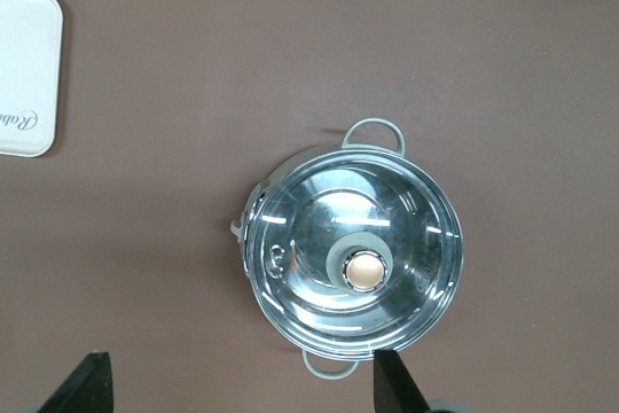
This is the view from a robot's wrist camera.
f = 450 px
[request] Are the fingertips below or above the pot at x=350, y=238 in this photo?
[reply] Below.
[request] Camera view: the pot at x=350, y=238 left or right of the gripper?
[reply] Right.
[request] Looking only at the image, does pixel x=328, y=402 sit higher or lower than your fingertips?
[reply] Lower.
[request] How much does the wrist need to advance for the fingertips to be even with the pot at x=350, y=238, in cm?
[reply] 30.5 cm.
